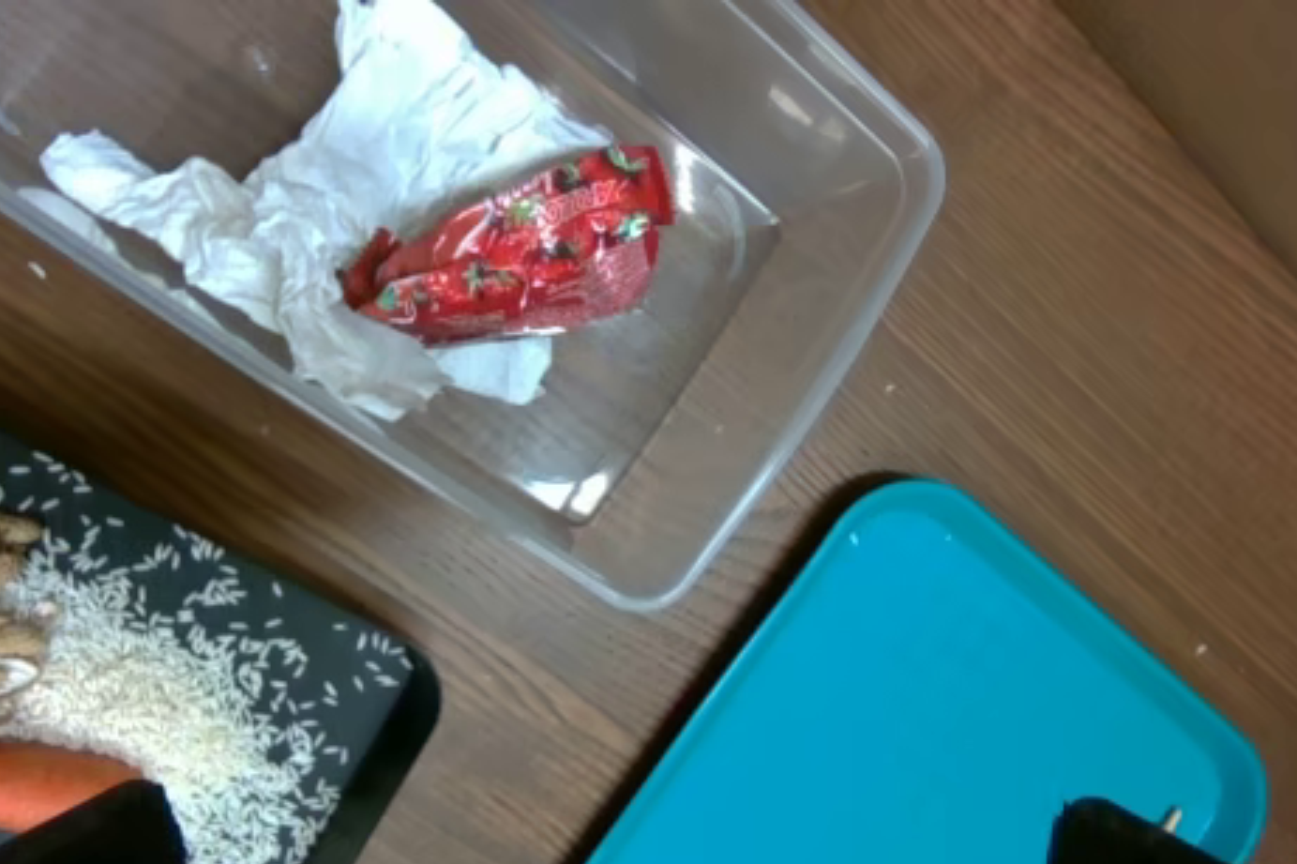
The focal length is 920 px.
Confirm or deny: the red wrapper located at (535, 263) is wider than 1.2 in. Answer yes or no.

Yes.

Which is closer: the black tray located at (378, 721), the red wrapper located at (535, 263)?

The red wrapper.

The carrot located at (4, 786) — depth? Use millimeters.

320 mm.

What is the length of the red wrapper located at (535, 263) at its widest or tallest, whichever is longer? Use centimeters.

11.4 cm.

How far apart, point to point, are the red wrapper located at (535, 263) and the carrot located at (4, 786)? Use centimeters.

26.3 cm.

